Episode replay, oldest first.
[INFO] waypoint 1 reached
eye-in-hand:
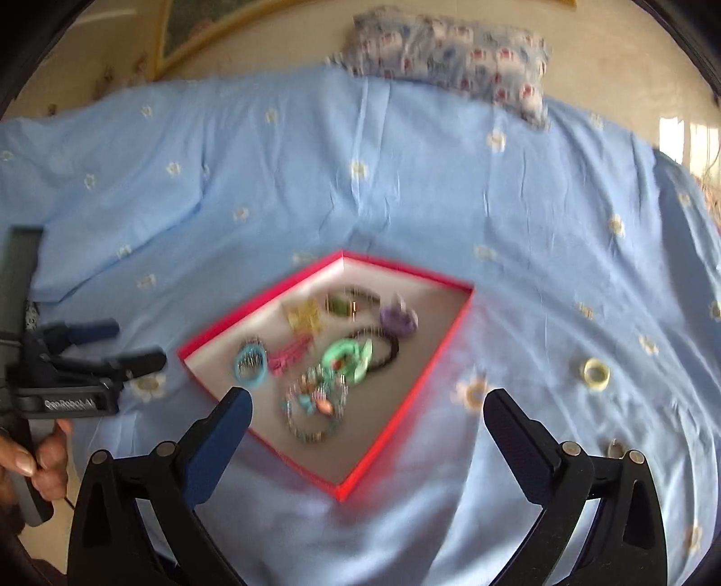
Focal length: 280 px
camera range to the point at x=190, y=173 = 0.679 metres.
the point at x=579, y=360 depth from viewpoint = 0.244 metres.
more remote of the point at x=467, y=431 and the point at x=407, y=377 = The point at x=407, y=377.
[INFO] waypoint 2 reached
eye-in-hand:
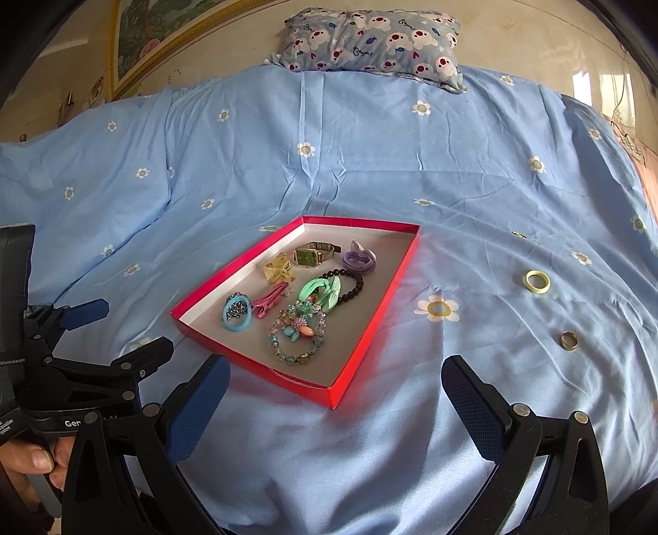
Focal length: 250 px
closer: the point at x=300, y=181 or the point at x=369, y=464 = The point at x=369, y=464.
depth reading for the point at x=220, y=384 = 0.092 metres.
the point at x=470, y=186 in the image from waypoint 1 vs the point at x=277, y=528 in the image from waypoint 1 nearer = The point at x=277, y=528 in the image from waypoint 1.
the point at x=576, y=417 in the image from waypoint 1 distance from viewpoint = 0.190 metres.
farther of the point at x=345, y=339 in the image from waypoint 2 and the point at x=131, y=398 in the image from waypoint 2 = The point at x=345, y=339 in the image from waypoint 2.
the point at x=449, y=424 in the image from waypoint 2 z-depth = 0.133 metres.
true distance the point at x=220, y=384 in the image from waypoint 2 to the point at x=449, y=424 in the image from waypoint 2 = 0.139 metres.
